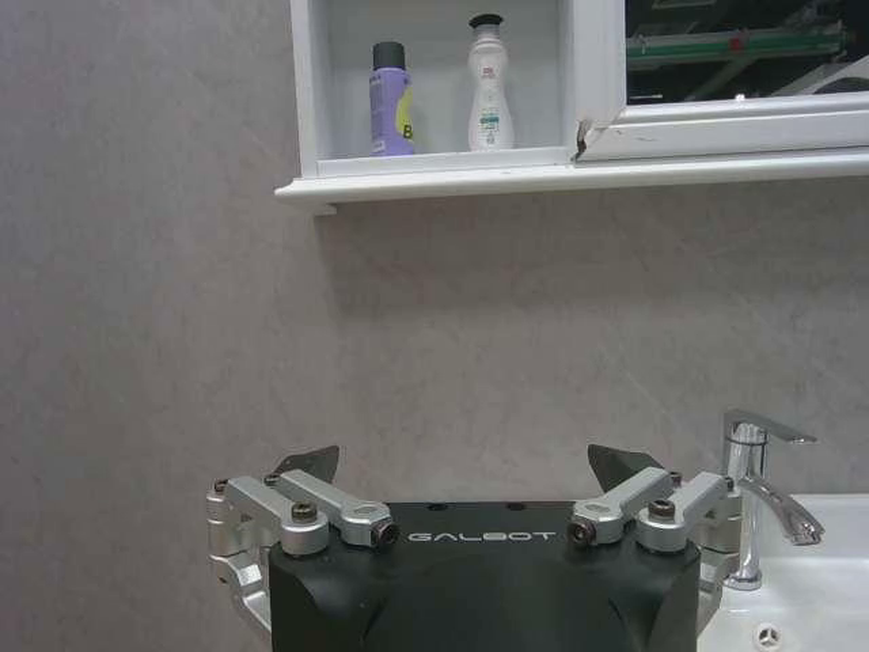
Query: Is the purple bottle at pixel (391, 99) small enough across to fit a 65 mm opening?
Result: Yep.
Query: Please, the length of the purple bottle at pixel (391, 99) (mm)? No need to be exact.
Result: About 114 mm.
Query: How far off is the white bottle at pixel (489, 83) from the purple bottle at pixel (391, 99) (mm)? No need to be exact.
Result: About 104 mm.
